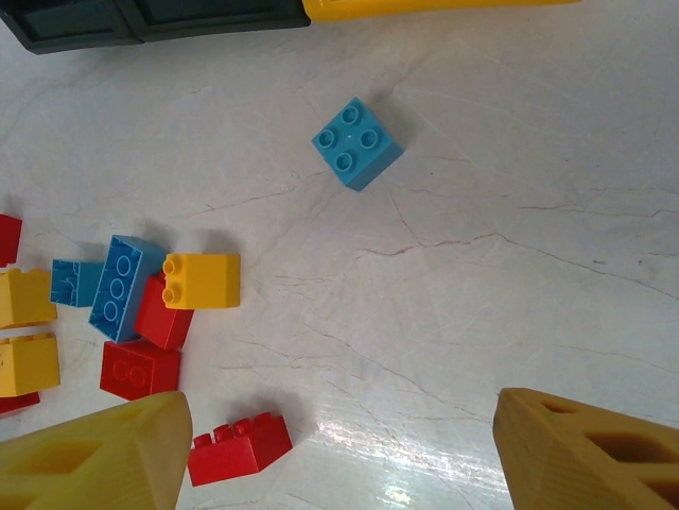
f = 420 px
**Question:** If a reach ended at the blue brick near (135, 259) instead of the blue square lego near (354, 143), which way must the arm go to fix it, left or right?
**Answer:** right

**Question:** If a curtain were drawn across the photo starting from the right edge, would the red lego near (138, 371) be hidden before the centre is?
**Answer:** no

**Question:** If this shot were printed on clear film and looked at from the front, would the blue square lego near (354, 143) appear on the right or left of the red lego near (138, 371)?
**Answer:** right

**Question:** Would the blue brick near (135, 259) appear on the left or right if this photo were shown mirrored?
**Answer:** right

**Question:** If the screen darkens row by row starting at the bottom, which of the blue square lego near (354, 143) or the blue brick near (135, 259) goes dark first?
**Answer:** the blue brick

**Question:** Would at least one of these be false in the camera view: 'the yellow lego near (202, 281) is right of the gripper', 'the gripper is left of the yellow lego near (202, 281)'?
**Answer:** yes

